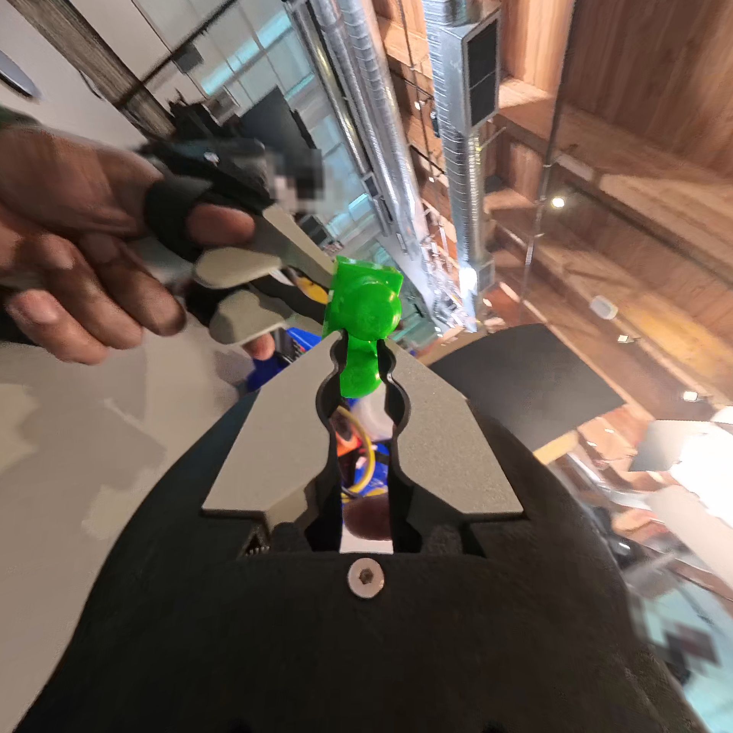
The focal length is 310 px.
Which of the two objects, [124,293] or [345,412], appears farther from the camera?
[345,412]

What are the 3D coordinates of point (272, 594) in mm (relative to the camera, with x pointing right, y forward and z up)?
(-15, 48, -36)

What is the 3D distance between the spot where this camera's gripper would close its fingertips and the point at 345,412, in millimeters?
252

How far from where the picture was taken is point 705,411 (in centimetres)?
337.5

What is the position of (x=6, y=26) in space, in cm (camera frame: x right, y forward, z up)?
(-43.8, 37.4, 41.3)

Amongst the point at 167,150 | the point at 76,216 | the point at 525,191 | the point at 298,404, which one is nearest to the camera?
the point at 298,404

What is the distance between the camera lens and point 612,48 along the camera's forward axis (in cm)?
215.6

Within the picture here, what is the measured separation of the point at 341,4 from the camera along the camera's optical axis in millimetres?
3588

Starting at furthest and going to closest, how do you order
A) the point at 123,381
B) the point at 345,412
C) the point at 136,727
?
1. the point at 345,412
2. the point at 123,381
3. the point at 136,727

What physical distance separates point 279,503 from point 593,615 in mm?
58

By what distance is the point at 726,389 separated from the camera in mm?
2639

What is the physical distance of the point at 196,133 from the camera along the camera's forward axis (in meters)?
3.248

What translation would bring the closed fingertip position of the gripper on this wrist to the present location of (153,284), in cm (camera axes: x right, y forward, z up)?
(-10.8, 0.6, 2.6)

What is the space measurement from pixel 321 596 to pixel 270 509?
2.1cm

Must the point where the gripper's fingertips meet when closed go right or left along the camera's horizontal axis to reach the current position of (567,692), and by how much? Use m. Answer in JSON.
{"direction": "right", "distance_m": 0.028}

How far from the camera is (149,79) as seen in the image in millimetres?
2443

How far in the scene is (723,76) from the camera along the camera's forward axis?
177.2cm

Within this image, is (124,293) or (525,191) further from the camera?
(525,191)

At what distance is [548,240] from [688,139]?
1.551 metres

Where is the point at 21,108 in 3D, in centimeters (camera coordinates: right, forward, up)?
(-33.4, 29.8, 25.0)

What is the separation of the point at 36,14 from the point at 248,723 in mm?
5115

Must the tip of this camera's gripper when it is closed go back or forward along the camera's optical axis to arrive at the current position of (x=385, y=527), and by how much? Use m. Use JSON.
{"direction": "back", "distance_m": 0.036}

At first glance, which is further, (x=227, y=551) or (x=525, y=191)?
(x=525, y=191)

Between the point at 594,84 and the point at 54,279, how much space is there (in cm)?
368.1

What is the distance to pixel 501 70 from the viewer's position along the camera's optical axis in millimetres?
3051

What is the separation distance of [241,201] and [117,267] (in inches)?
2.67

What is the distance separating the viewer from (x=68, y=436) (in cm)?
15.8
